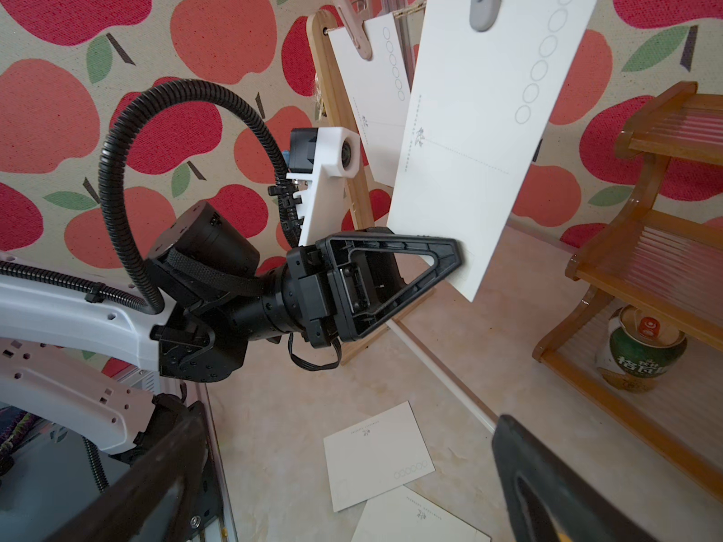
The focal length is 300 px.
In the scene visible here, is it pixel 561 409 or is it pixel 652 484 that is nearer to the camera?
pixel 652 484

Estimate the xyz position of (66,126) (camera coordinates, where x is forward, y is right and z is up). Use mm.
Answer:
(466, -487, 221)

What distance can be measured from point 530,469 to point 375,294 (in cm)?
12.5

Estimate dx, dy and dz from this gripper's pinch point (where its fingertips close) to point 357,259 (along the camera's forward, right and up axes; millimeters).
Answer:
(100, 2, 55)

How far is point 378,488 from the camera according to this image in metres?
0.416

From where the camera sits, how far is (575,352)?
47.3 centimetres

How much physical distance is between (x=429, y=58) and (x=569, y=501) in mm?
189

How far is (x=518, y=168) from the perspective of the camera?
0.484ft

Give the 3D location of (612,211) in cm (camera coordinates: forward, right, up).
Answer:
(54.4, 43.0, 9.6)

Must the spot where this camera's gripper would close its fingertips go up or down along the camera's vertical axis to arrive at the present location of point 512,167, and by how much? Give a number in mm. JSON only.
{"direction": "up", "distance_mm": 94}

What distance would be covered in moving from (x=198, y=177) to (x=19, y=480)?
2.138ft

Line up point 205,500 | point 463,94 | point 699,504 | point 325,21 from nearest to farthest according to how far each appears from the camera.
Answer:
point 463,94, point 325,21, point 699,504, point 205,500

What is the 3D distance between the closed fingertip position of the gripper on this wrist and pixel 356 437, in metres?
0.417

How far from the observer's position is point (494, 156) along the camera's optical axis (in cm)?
15.5

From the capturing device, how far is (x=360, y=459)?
1.466ft

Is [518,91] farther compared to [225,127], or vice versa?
[225,127]

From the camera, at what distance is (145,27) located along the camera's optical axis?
0.463 meters

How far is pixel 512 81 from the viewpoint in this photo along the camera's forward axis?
0.142 m

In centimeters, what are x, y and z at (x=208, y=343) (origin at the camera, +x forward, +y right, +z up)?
(24.0, -12.4, -5.4)

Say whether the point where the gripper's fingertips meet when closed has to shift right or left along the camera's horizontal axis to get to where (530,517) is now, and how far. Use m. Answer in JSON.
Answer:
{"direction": "right", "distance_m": 0.046}

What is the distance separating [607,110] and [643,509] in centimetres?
49.2

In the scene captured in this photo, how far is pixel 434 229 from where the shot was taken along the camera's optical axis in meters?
0.192

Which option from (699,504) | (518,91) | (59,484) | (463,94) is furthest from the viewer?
(59,484)

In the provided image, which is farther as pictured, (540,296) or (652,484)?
(540,296)

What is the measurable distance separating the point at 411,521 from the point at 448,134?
41.8 centimetres

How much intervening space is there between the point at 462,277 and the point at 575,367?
38.1 centimetres

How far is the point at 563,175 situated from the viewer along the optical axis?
0.581 meters
